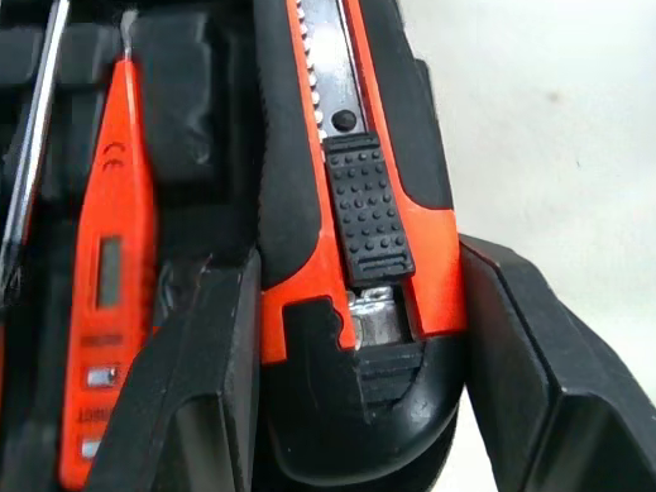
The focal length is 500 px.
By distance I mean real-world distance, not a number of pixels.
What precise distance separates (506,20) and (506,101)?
27 millimetres

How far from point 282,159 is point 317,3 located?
0.040 metres

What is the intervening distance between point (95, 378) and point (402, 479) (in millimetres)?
59

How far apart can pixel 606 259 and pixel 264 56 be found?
9.3 centimetres

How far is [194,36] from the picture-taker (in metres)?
0.117

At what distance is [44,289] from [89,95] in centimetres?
4.6

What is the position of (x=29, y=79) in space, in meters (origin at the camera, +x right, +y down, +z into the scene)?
(-0.072, -0.040, 0.115)

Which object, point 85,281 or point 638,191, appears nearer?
point 85,281

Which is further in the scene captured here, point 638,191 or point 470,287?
point 638,191

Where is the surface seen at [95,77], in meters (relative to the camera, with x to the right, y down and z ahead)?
(-0.055, -0.040, 0.115)

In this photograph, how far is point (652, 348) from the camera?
11.4 centimetres

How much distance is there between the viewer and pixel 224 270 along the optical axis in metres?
0.083

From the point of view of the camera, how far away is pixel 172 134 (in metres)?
0.110

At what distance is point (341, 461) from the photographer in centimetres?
8.1

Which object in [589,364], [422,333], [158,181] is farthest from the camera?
[158,181]

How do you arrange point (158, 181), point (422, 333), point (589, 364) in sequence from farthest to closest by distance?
point (158, 181) > point (422, 333) > point (589, 364)

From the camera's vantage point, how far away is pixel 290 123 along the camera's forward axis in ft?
0.324

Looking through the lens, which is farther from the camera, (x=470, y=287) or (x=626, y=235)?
(x=626, y=235)

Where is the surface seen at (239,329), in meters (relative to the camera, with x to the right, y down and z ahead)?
(-0.013, 0.012, 0.072)

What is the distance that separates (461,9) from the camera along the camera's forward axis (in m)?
0.142

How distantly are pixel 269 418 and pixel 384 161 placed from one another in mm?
51

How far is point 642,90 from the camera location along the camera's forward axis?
0.438ft

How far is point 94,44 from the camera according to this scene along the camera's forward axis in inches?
4.63
